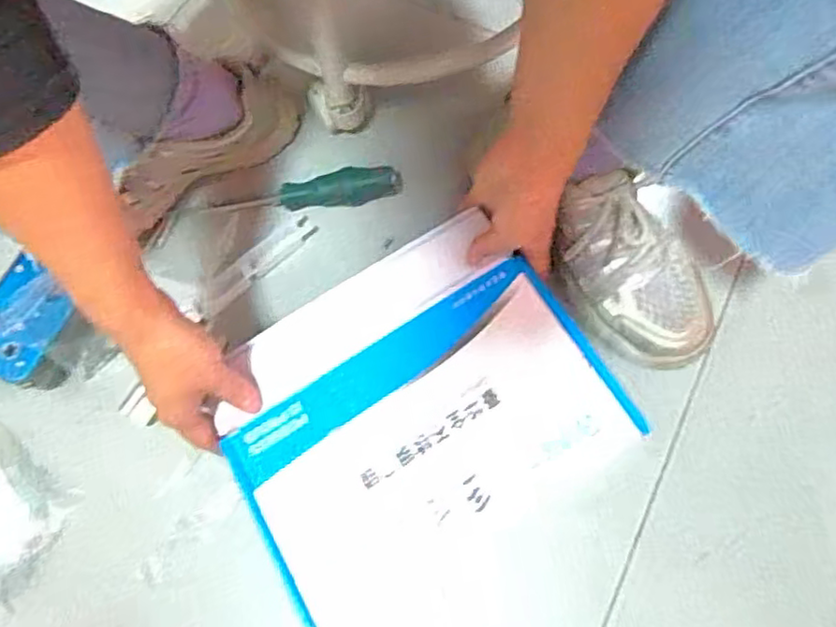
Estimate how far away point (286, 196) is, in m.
0.567
